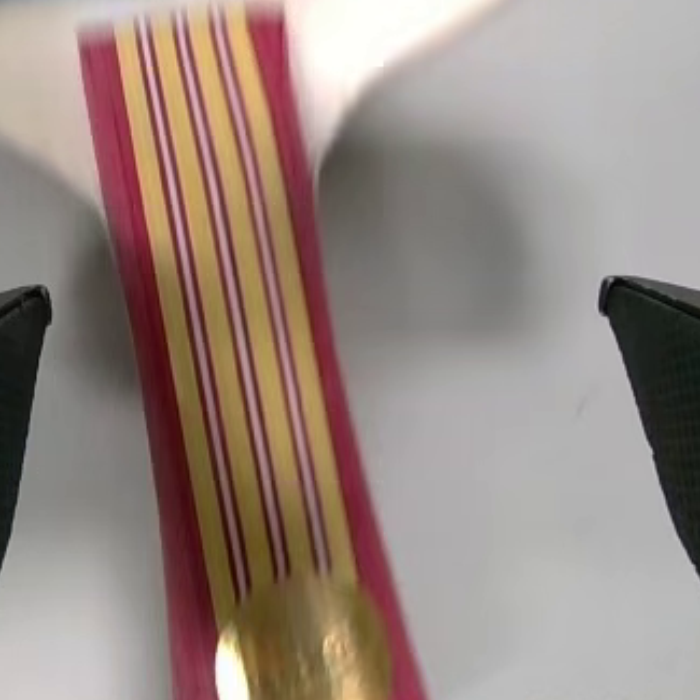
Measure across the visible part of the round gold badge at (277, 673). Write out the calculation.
True span ~ 2.0 cm
Edge pixels: (219, 693), (384, 638)
Span in pixels = sqrt((384 - 219)**2 + (693 - 638)**2) = 174 px
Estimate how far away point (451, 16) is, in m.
0.136
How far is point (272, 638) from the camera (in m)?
0.092
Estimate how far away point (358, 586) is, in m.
0.100
